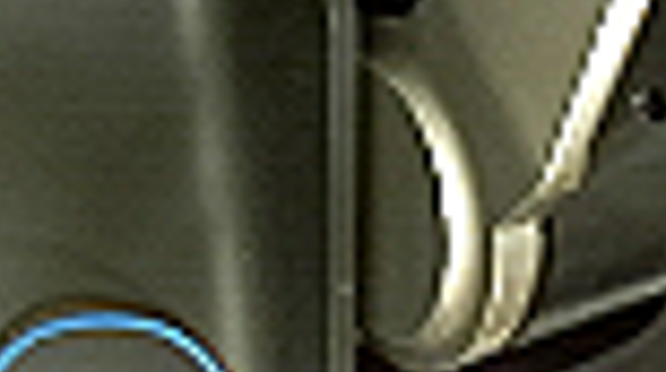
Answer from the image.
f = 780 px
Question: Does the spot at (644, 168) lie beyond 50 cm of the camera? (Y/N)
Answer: N

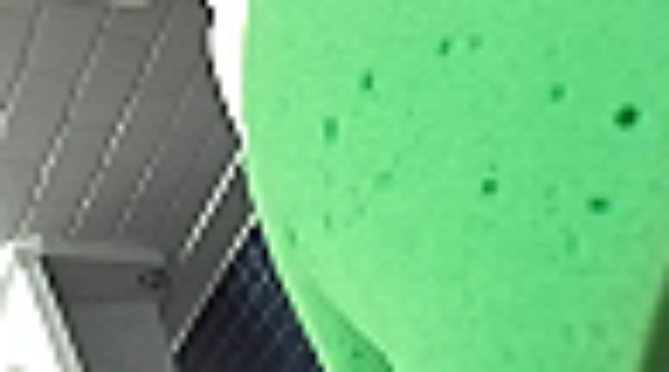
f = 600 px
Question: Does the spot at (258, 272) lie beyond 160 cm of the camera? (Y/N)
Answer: N

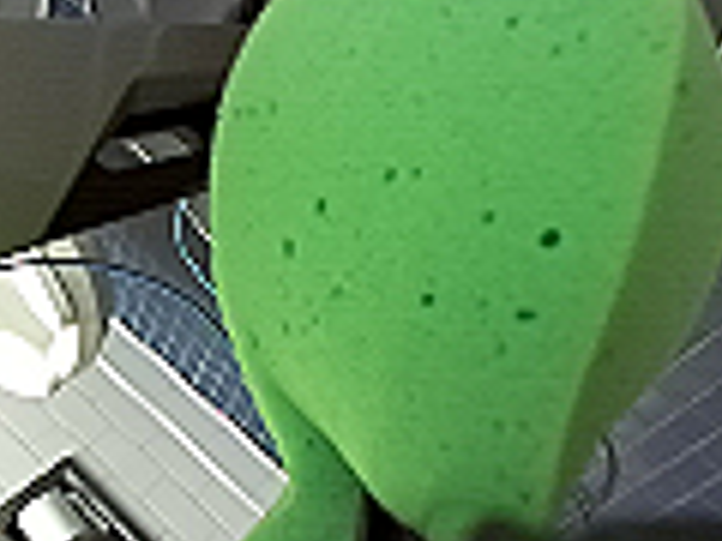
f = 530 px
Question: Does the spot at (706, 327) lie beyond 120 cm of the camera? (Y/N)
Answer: N

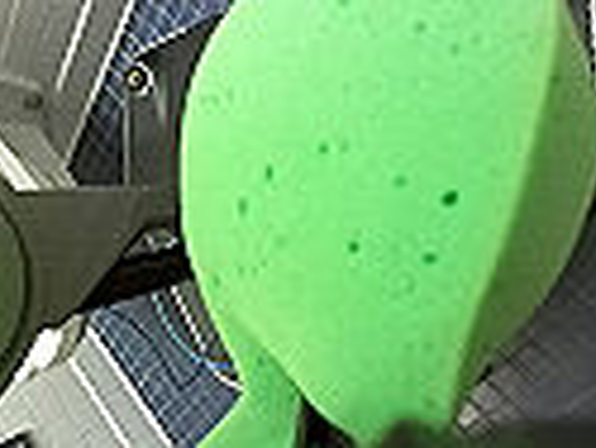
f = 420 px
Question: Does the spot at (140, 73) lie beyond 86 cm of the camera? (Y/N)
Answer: N

